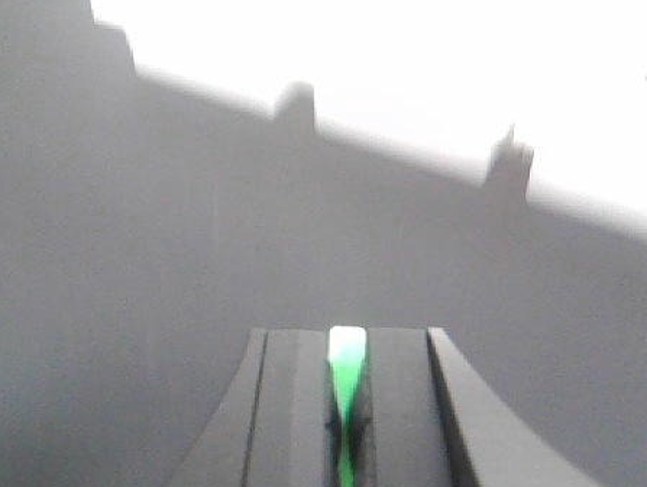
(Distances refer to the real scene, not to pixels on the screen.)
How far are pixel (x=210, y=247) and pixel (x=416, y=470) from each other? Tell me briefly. Somewhere around 34.7 cm.
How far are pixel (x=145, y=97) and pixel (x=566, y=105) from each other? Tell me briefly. Somewhere around 30.9 cm.
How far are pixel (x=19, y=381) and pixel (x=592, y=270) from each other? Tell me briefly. Somewhere around 31.1 cm.
